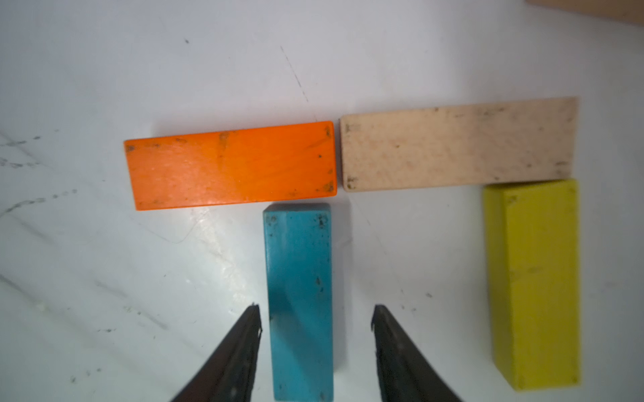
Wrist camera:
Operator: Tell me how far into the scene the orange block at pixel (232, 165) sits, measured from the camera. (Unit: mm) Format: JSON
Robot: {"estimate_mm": 89}
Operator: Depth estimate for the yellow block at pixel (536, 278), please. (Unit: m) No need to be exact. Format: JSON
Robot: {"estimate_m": 0.09}
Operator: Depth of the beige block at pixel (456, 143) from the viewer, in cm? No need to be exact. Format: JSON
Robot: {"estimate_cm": 8}
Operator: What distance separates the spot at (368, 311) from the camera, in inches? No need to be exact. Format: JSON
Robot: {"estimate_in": 4}
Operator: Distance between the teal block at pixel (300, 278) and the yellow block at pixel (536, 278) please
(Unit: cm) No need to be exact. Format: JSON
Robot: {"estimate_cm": 10}
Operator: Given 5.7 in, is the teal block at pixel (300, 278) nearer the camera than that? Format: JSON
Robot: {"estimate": true}
